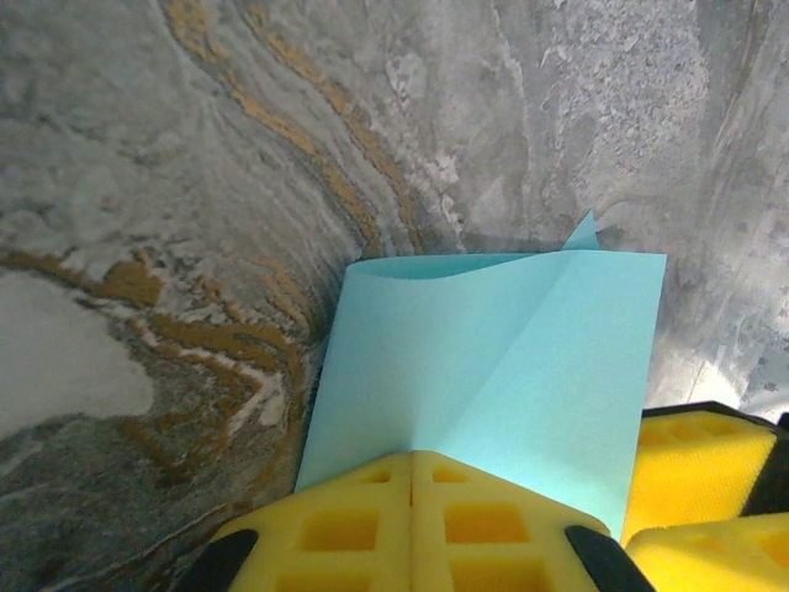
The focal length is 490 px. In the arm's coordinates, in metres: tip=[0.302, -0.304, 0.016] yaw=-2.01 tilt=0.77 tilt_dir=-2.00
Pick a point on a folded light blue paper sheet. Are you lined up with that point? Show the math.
Folded light blue paper sheet: pixel (493, 358)
Where the gripper would land if lowered straight down: (401, 474)
Offset right in the image ≈ 0.024 m
Offset up in the image ≈ 0.017 m
Image right, in the arm's axes = (cos(yaw), sin(yaw)) = (cos(-2.01), sin(-2.01)) = (-0.425, -0.905)
Image up, in the arm's axes = (-sin(yaw), cos(yaw)) = (0.905, -0.425)
Move = offset right × image right + offset up × image up = 0.024 × (-0.425, -0.905) + 0.017 × (0.905, -0.425) = (0.005, -0.029) m
Target = tip + move = (0.302, -0.304) + (0.005, -0.029) = (0.307, -0.333) m
Length of the move = √(0.005² + (-0.029)²) = 0.029 m
Lined up (within 0.02 m)? 0.029 ≥ 0.02, so no
